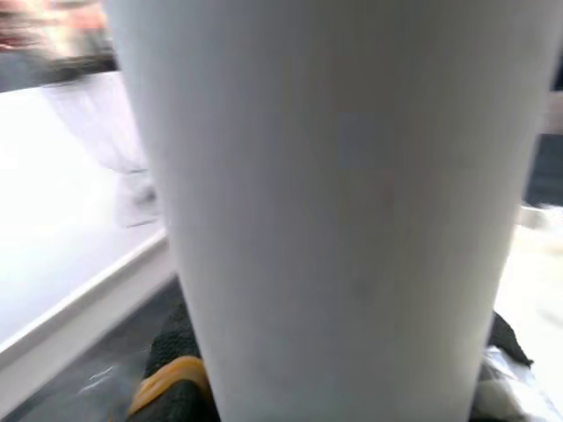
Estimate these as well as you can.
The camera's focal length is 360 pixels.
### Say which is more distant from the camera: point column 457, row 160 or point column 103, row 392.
point column 103, row 392

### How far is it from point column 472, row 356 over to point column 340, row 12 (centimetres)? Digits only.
5.8

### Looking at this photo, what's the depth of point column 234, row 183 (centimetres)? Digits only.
4.7

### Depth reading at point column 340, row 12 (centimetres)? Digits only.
3.7

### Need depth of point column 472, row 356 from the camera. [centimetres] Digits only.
6.1

